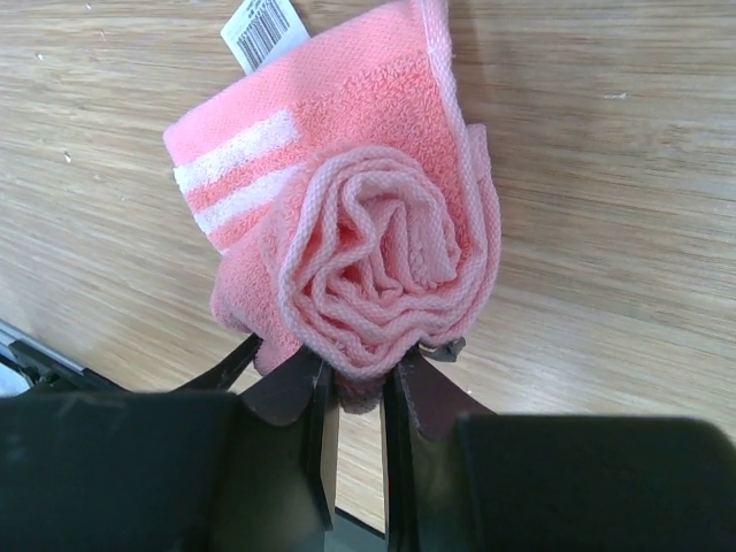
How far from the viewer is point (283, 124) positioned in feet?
0.46

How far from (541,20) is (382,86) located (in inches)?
1.71

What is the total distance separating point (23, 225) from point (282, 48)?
29.4 centimetres

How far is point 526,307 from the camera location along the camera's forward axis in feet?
0.50

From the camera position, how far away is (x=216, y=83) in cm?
17.4

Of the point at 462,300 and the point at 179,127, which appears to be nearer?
the point at 462,300

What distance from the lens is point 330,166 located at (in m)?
0.11

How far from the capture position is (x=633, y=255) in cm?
12.8

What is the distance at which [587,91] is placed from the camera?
0.375 feet

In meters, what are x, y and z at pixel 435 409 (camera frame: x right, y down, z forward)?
(0.011, 0.022, 0.075)

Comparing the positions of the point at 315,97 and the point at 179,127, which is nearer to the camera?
the point at 315,97

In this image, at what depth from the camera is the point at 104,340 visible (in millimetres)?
362

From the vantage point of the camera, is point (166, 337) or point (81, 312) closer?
point (166, 337)

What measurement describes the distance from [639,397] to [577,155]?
8.4 cm

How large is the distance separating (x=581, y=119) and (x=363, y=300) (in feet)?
0.25

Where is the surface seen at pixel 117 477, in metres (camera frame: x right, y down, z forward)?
(-0.018, 0.014, 0.032)

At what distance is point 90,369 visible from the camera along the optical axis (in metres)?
0.42

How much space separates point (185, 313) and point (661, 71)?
25.6 centimetres

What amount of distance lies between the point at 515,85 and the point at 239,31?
3.88 inches

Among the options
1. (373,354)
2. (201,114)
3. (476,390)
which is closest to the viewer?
(373,354)

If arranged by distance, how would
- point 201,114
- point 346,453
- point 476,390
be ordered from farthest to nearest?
1. point 346,453
2. point 476,390
3. point 201,114

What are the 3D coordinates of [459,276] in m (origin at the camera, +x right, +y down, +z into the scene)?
(0.024, 0.000, 0.119)

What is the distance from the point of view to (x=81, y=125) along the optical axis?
0.23 meters
